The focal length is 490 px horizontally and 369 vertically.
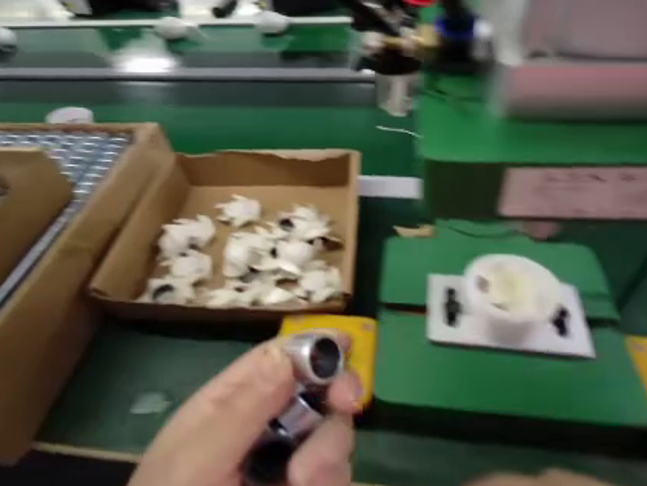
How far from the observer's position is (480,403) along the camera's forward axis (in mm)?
360

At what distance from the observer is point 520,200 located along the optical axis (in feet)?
0.50

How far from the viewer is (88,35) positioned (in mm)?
1124

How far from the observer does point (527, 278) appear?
1.120ft

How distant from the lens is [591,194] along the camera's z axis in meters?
0.15

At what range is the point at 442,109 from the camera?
0.15m

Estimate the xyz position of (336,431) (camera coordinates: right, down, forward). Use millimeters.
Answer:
(5, 91, 234)

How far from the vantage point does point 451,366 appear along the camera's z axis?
1.233 feet

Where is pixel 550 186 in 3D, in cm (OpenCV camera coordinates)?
(6.7, -2.1, 14.4)

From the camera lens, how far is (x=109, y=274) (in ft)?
1.45

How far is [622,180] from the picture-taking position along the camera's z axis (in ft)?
0.45

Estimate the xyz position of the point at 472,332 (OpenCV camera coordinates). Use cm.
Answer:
(10.0, 7.4, 36.8)
